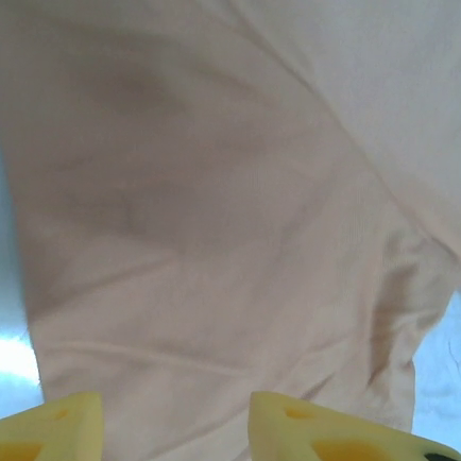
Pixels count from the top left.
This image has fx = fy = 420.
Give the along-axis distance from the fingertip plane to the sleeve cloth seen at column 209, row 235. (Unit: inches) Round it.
About 2 inches.
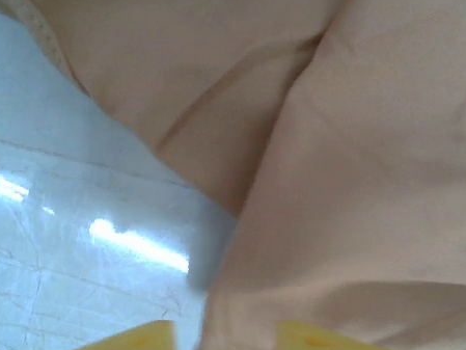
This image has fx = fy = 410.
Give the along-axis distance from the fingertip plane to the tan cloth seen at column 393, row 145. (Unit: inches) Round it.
About 2 inches.
